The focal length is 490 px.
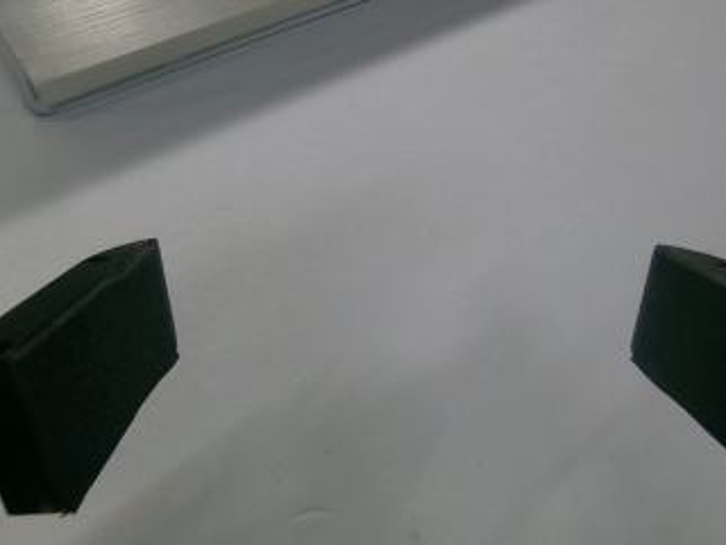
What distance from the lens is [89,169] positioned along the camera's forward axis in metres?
0.178

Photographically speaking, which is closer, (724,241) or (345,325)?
(345,325)

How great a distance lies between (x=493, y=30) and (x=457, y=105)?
0.212 ft

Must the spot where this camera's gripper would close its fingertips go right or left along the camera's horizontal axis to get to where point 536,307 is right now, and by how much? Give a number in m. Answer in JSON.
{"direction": "right", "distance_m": 0.043}

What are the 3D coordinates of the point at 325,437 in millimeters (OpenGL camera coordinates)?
(-10, -43, -128)

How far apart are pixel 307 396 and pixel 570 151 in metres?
0.140

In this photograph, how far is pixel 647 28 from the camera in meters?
0.248

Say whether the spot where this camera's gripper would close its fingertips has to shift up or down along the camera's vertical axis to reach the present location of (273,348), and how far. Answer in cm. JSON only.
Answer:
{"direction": "down", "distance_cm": 2.0}

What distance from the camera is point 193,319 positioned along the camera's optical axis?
0.479 feet

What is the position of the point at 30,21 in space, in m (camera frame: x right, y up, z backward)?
(-0.137, 0.103, -0.203)

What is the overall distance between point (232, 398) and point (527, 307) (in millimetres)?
91

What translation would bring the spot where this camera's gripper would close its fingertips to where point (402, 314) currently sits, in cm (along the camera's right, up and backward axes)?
(0.1, -1.1, -3.8)

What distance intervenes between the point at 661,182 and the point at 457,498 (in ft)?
0.471

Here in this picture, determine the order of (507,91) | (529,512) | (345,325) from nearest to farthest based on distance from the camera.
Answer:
(529,512)
(345,325)
(507,91)

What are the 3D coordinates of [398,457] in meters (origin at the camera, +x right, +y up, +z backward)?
(0.009, -0.047, -0.126)

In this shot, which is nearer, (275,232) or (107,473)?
(107,473)

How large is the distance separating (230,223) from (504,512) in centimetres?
11.9

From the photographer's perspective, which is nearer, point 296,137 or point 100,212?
point 100,212

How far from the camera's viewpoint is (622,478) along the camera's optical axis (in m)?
0.125

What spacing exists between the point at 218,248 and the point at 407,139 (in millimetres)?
85

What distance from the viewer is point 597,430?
5.17 inches

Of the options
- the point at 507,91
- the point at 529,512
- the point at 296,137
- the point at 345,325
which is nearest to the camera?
the point at 529,512

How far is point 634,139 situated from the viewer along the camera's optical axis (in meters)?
0.199

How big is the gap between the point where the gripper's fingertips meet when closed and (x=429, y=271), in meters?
0.048

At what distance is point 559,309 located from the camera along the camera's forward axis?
152mm

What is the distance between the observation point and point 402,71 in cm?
21.8

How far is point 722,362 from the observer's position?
7.6 centimetres
